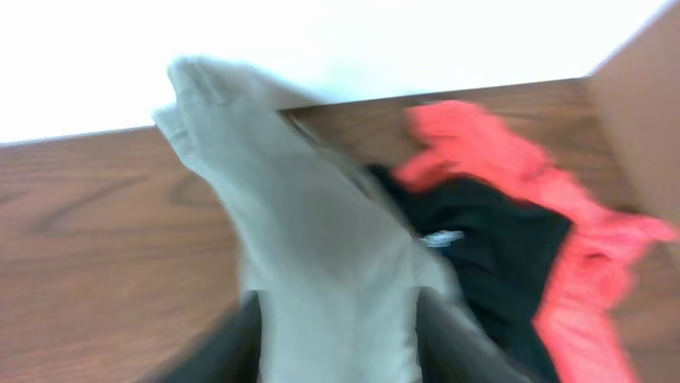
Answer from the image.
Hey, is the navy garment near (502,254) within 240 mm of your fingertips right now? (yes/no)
No
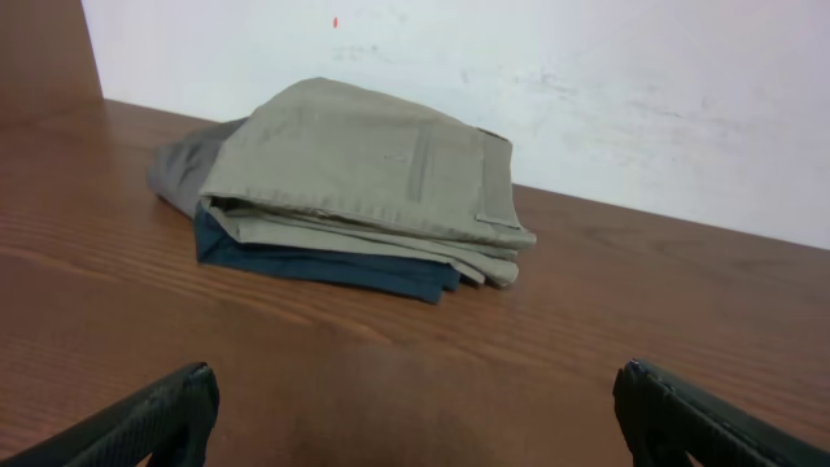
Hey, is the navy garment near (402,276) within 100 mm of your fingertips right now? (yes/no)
No
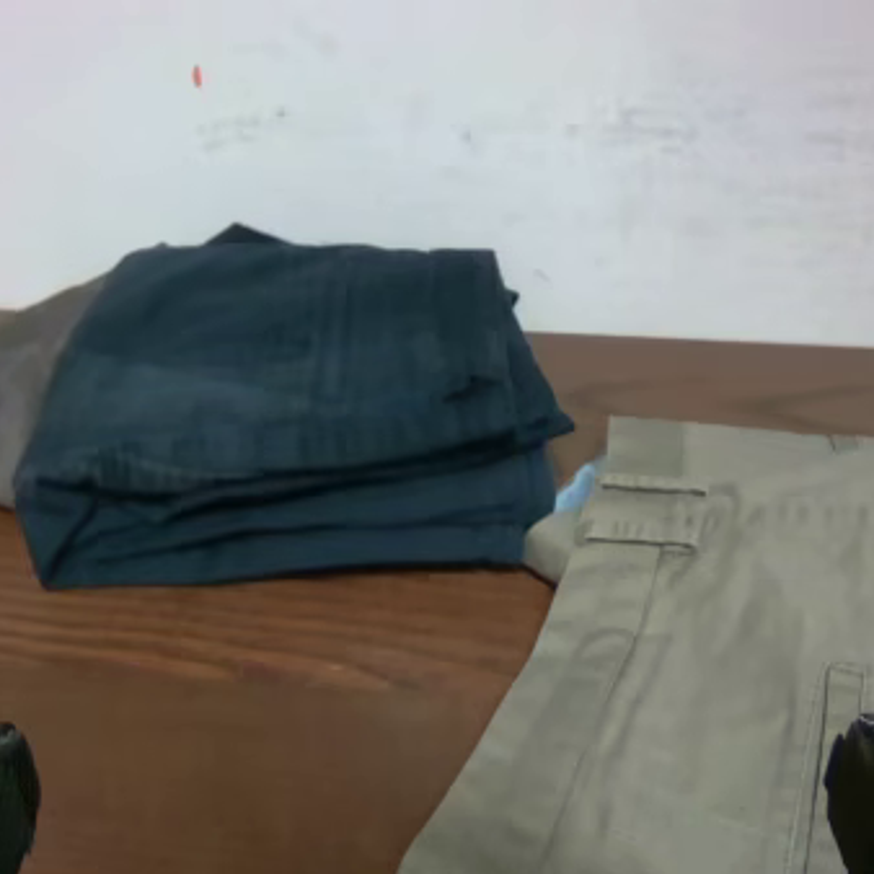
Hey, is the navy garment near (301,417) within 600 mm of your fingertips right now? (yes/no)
Yes
